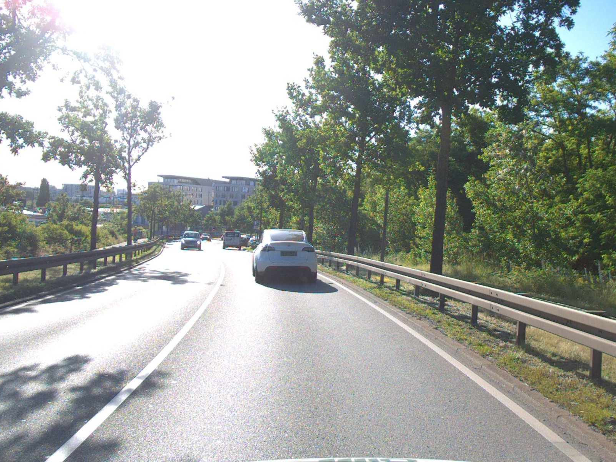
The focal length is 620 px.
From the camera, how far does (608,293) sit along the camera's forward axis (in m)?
16.1

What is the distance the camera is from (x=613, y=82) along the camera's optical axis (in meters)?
31.3

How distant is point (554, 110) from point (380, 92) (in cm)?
1246

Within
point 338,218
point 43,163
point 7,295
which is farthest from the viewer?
point 338,218

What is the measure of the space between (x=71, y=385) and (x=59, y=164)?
2049 centimetres

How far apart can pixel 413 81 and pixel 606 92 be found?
24.9 meters

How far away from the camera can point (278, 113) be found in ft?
129

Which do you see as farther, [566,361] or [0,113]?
[0,113]

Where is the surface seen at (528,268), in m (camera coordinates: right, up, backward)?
(8.60, -1.41, -23.87)

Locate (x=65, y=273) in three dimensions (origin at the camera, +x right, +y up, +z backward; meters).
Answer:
(-7.25, -1.22, -18.95)

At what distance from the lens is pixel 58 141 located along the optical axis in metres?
25.1

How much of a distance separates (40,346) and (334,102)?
20091mm

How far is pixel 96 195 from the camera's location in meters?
25.9

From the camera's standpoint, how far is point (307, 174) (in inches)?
1486

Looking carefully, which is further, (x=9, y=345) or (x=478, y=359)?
(x=9, y=345)

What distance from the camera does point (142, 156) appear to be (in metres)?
37.5

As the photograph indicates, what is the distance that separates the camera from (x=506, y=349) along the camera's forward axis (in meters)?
7.77

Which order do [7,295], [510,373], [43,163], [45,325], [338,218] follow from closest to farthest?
1. [510,373]
2. [45,325]
3. [7,295]
4. [43,163]
5. [338,218]

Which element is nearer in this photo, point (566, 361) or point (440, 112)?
point (566, 361)

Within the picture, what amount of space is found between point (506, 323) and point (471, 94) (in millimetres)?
5557

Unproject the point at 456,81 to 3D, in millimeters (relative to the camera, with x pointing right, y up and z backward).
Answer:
(3574, 3454, -14855)

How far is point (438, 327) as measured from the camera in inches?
380

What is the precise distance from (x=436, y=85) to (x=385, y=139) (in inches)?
398
